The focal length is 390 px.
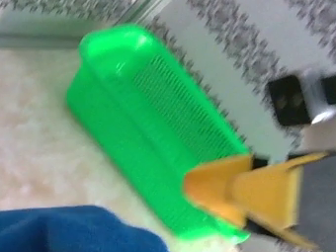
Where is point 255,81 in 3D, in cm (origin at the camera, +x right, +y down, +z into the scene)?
(15.7, -8.0, 73.6)

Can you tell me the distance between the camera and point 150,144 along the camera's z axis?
0.522 meters

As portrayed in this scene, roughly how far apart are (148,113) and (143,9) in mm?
211

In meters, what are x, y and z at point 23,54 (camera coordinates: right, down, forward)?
(-0.222, -0.109, 0.581)

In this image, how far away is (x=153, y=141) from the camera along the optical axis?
517 millimetres

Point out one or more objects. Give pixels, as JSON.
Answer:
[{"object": "basket", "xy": [150, 130]}]

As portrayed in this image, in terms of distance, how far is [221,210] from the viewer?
0.968 feet

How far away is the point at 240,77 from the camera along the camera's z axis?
74.7 centimetres

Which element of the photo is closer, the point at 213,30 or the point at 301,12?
the point at 301,12

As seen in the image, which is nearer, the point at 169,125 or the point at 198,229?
the point at 198,229

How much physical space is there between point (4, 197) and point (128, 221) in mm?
188

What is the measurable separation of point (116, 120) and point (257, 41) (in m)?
0.329

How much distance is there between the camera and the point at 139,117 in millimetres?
717

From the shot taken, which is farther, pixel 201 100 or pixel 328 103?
pixel 201 100

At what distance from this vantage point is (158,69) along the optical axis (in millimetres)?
742

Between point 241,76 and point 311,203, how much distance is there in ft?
1.794

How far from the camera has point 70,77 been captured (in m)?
0.638

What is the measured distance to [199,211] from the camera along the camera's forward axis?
1.759ft
